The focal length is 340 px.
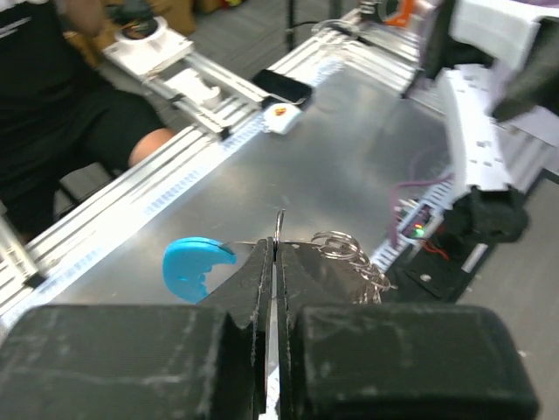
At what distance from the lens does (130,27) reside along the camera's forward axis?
2.406 feet

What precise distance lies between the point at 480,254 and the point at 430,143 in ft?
0.784

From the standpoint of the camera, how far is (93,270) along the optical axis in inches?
22.38

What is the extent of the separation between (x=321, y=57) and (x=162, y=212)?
527mm

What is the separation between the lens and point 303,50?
33.08 inches

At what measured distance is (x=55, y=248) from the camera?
0.594 m

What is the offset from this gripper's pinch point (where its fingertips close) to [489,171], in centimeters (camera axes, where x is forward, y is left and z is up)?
(30.2, -28.1, 6.9)

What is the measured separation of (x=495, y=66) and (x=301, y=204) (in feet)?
1.174

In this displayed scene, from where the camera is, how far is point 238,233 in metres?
0.591

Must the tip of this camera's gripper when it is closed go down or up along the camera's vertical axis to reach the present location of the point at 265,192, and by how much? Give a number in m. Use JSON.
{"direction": "up", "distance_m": 0.049}

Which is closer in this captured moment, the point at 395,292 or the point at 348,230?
the point at 395,292

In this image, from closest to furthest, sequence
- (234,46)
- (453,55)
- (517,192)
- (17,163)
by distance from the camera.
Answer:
(517,192)
(453,55)
(17,163)
(234,46)

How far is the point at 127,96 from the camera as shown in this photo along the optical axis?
0.836 m

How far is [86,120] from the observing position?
2.609ft

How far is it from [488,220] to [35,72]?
870 mm

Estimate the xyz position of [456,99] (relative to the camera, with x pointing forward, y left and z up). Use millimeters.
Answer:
(484, -251, 157)

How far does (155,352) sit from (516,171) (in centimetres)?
74.8

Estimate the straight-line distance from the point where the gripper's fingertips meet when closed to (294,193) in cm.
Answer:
48.1

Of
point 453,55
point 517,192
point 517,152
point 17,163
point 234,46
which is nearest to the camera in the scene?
point 517,192

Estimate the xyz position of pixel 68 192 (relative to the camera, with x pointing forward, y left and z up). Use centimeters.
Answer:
(118.5, 74.2, 5.8)

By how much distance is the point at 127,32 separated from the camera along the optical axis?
2.429ft

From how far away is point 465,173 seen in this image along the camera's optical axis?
1.509 feet

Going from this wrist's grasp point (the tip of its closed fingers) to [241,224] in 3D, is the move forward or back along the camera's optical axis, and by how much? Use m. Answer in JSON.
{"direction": "forward", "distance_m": 0.450}

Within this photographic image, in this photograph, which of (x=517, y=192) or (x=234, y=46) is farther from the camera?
(x=234, y=46)

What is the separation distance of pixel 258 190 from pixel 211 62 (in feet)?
1.204

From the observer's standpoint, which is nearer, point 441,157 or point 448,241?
point 448,241

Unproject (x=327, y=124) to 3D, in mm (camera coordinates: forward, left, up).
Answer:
(711, -98, 176)
